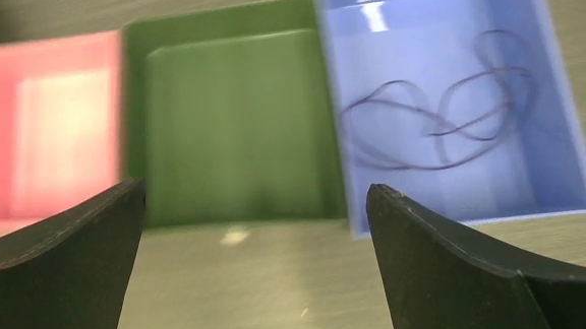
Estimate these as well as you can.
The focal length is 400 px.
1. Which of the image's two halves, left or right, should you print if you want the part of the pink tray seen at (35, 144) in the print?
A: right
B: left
B
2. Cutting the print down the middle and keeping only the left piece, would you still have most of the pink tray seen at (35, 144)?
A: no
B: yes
B
